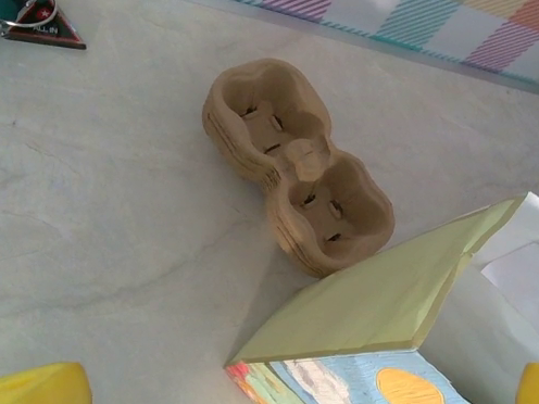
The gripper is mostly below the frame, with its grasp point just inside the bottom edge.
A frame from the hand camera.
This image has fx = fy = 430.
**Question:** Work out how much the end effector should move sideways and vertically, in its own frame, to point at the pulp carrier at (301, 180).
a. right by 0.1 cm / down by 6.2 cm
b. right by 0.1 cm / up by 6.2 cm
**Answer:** a.

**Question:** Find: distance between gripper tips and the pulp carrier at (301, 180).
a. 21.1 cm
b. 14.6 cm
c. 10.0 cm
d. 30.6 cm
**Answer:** d.

